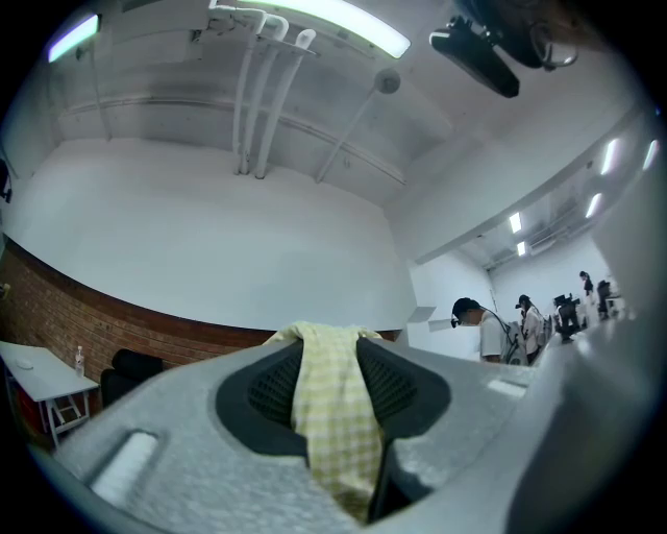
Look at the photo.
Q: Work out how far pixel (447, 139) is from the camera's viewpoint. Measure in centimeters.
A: 130.6 centimeters
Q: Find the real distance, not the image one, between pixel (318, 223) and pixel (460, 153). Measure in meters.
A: 1.724 meters
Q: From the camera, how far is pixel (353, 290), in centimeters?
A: 141.4 centimeters
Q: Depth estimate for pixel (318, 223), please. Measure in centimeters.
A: 151.8 centimeters
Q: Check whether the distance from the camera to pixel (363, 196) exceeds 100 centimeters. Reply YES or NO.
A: YES
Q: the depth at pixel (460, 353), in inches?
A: 86.1 inches
